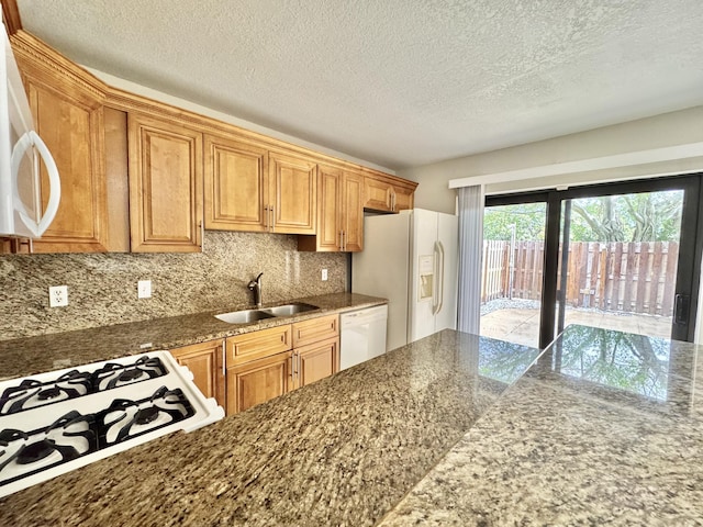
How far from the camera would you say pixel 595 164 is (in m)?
2.46

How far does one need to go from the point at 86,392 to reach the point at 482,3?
2175 mm

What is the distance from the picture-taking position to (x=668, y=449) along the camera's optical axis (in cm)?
64

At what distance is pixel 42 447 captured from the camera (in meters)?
0.74

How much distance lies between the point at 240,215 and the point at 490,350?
1.82 m

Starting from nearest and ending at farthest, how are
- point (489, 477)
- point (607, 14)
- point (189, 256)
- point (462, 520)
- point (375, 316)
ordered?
point (462, 520)
point (489, 477)
point (607, 14)
point (189, 256)
point (375, 316)

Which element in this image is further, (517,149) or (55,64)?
(517,149)

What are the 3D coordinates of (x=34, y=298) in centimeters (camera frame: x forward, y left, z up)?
(162, 172, -19)

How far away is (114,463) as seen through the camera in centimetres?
64

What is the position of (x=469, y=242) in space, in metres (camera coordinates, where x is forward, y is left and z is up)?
(3.27, -1.29, 0.23)

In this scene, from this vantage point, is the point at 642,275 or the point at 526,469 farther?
the point at 642,275

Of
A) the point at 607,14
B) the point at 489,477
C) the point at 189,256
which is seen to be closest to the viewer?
the point at 489,477

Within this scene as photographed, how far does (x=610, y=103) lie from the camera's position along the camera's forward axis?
205cm

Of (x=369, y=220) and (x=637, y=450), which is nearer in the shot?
(x=637, y=450)

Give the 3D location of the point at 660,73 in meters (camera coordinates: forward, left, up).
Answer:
(1.69, -1.75, 1.08)

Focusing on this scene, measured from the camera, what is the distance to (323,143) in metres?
2.99

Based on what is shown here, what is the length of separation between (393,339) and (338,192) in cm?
154

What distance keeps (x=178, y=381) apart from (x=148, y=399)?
0.14 metres

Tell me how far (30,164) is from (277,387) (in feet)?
5.96

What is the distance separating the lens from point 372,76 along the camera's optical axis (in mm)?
1771

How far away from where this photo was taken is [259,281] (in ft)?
8.63

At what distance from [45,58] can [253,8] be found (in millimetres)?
933

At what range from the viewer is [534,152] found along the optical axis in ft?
9.23
